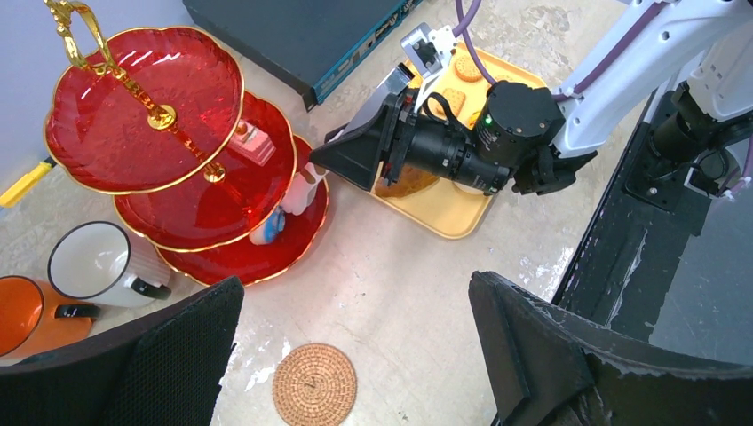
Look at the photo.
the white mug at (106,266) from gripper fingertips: 41.6 cm.
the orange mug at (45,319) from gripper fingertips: 44.4 cm.
